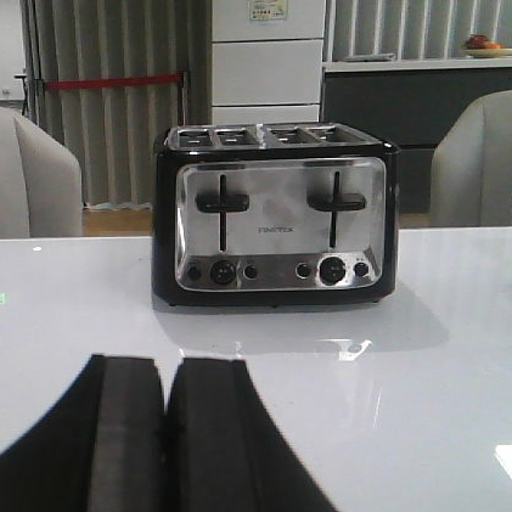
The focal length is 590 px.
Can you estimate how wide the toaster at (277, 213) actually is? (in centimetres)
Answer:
Approximately 25.3 centimetres.
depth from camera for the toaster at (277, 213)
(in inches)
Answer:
I'd estimate 24.6 inches.
